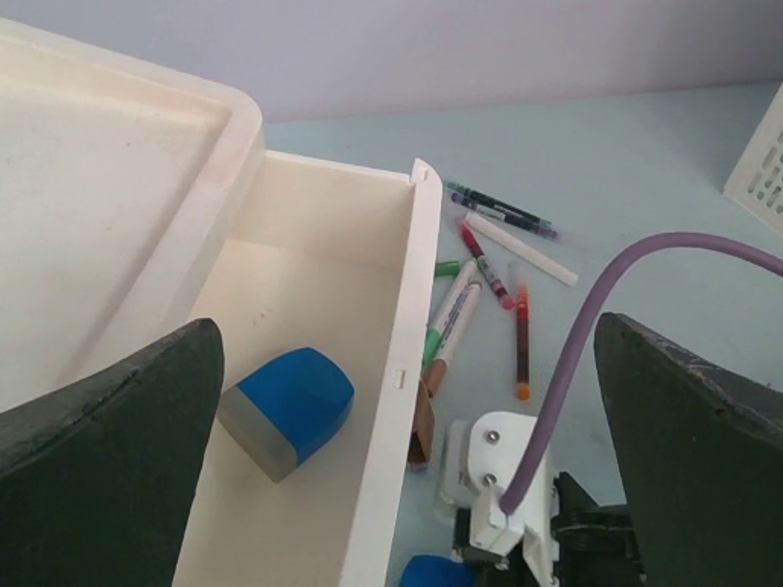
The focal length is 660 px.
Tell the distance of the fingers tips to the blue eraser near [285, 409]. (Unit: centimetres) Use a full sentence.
Distance from the claw tips to the blue eraser near [285, 409] is estimated at 15.3cm.
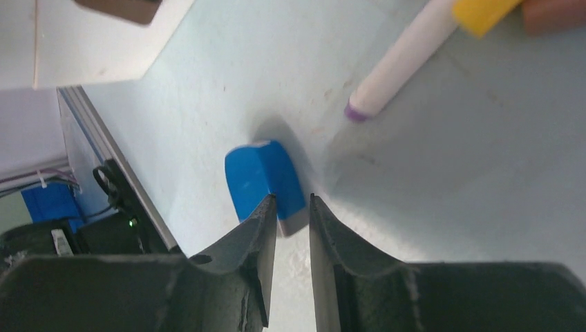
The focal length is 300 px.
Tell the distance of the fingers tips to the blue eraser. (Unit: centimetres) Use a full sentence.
Distance from the claw tips to the blue eraser is estimated at 2.1cm.
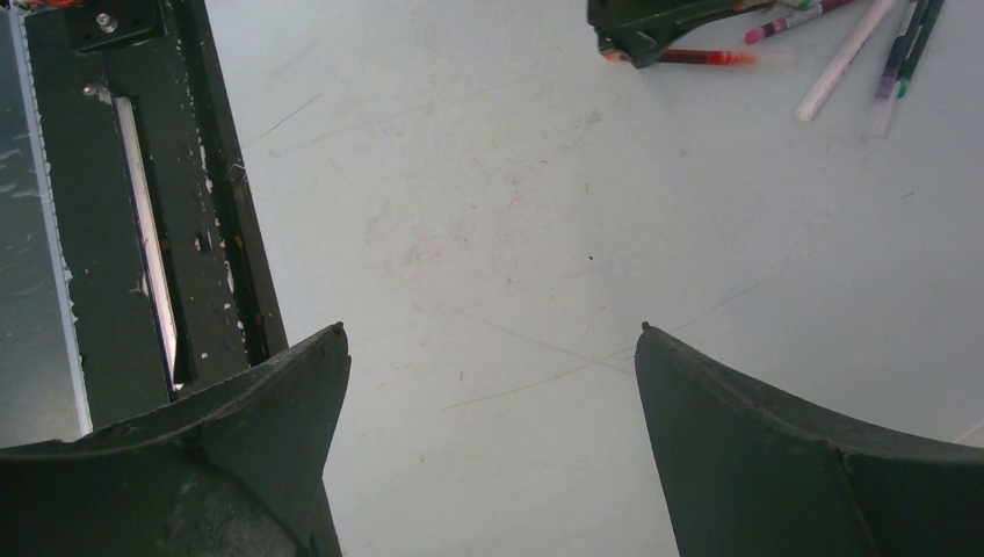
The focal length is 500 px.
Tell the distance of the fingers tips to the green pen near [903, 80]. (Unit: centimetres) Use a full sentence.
Distance from the claw tips to the green pen near [903, 80] is estimated at 40.8cm.
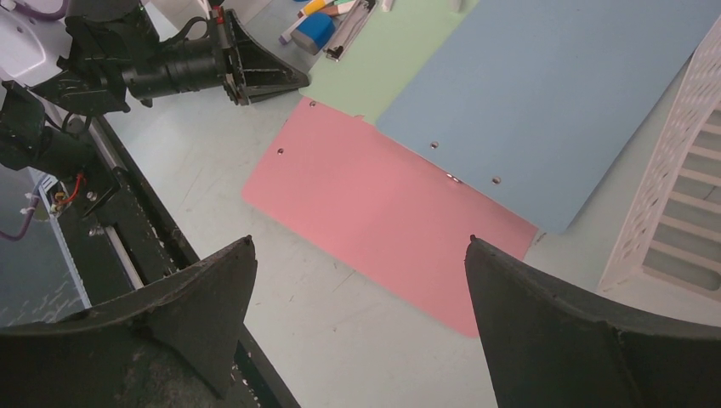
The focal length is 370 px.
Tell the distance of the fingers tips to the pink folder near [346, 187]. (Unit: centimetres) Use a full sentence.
Distance from the claw tips to the pink folder is estimated at 25.8cm.
